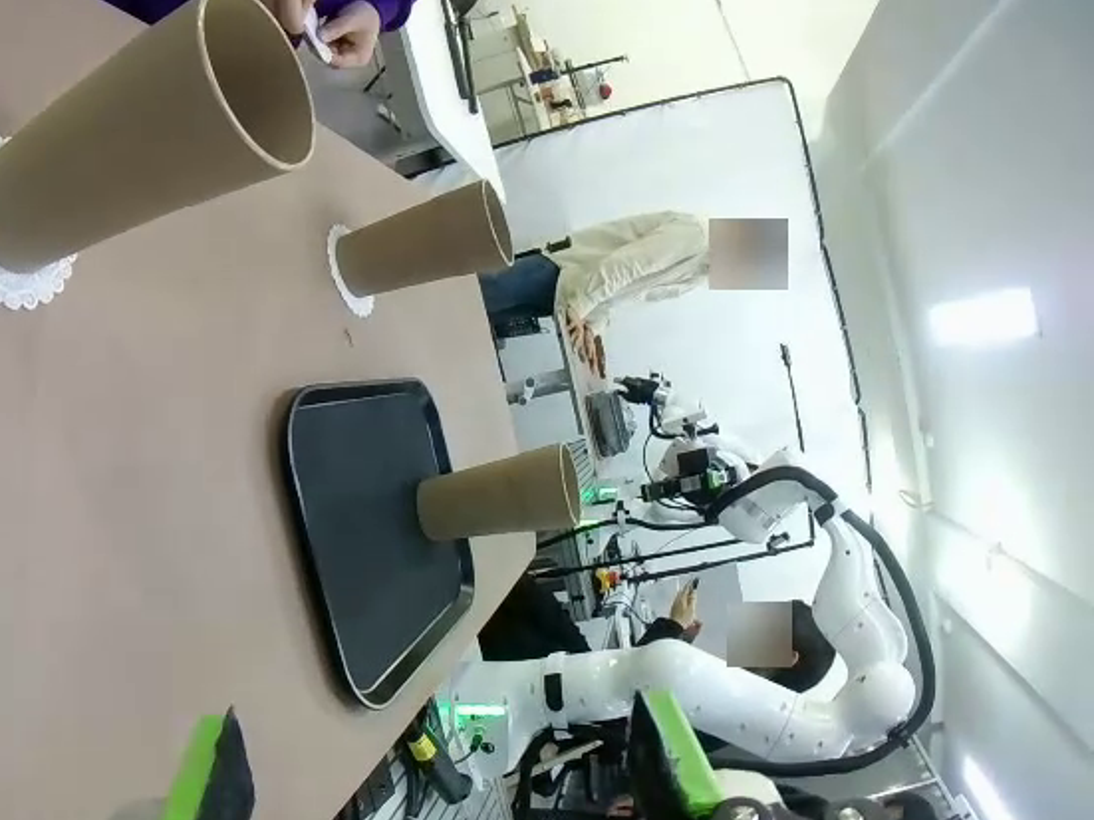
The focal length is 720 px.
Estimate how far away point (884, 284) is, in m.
3.402
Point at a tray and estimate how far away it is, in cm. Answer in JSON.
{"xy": [364, 441], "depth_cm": 64.9}
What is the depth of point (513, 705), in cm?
105.0
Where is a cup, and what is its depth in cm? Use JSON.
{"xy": [195, 114], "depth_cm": 22.2}
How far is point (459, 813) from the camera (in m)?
1.039
